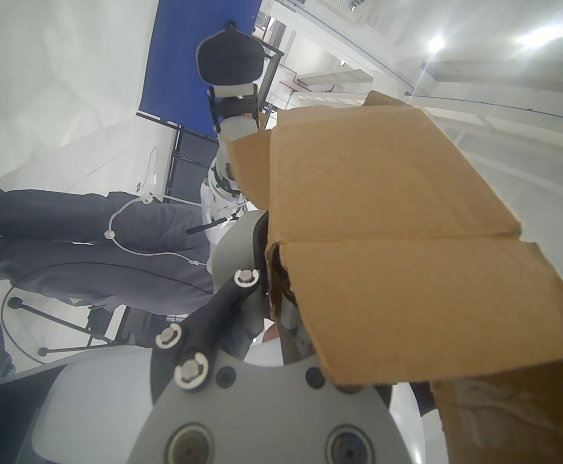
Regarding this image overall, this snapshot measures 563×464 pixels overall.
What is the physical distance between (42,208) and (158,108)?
23.01 inches

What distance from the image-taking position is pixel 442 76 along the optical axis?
173.00 inches

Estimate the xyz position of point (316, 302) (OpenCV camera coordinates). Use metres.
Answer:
(0.014, 0.022, 0.065)

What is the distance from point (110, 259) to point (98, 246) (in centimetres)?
9.0

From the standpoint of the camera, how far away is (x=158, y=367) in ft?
0.211

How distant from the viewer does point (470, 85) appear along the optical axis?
3871 mm

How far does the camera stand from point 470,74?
377.6cm

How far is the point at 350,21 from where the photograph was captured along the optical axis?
14.602 ft

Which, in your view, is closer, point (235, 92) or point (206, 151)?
point (235, 92)

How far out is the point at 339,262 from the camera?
71mm

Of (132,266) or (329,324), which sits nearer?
(329,324)

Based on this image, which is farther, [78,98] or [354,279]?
[78,98]

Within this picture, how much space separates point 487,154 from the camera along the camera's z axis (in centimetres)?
362.0

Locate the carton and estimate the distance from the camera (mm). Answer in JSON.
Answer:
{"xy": [395, 245], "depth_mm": 73}

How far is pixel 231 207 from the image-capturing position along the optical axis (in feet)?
1.043

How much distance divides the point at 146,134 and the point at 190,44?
2.604 metres

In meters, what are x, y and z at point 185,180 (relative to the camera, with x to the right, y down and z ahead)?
(-1.652, -0.971, 3.953)

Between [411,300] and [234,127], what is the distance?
8.49 inches
